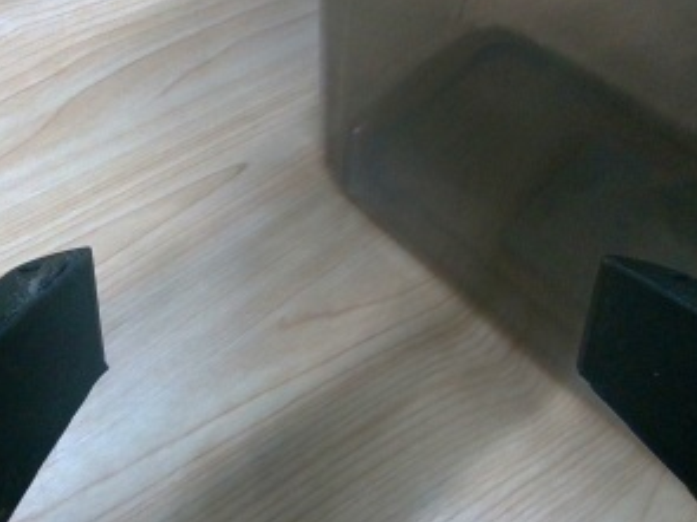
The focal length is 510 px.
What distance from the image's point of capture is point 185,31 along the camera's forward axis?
209mm

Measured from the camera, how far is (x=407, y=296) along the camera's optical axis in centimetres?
16.9

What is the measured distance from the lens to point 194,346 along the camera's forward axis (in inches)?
5.92

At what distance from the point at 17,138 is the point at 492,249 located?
174 mm

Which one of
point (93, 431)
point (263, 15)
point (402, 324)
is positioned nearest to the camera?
point (93, 431)

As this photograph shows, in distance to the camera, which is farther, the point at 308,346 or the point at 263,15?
the point at 263,15

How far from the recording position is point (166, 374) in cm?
14.5

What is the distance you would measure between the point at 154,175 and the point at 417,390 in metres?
0.114

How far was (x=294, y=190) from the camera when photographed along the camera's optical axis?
18.1 cm

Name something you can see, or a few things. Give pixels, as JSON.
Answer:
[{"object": "box wall", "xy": [551, 149]}]

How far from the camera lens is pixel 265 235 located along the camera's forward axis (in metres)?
0.171

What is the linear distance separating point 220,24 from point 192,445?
170mm

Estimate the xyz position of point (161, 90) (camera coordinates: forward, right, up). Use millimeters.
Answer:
(193, -73, 67)

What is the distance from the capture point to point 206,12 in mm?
216

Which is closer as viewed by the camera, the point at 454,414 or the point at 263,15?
the point at 454,414

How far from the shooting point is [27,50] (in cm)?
19.3

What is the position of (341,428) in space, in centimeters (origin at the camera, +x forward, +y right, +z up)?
(14.7, -0.2, -4.8)

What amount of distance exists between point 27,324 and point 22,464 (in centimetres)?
1.9
